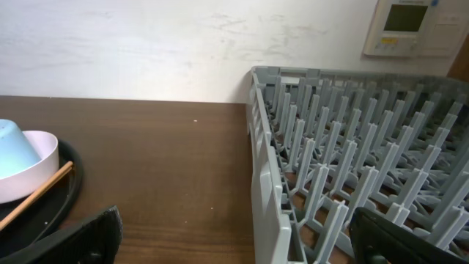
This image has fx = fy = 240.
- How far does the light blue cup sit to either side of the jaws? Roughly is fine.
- Left: 28 centimetres.
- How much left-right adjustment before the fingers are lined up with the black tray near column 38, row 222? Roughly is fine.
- Left: 23 centimetres.
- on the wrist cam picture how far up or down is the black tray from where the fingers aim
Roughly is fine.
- Down: 15 centimetres.
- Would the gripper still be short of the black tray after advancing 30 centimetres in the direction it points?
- No.
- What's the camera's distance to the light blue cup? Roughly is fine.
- ~31 centimetres.
